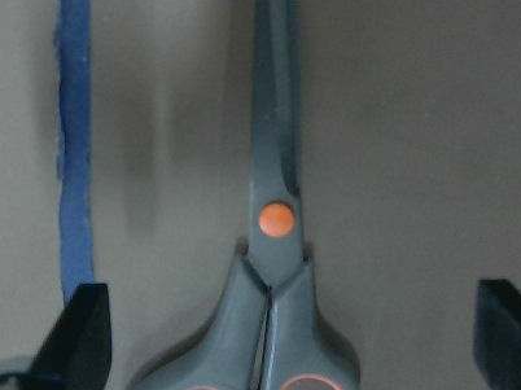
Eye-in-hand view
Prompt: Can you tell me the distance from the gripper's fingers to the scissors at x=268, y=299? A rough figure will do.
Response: That's about 1 in.

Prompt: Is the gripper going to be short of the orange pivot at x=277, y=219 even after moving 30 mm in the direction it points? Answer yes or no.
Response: No.

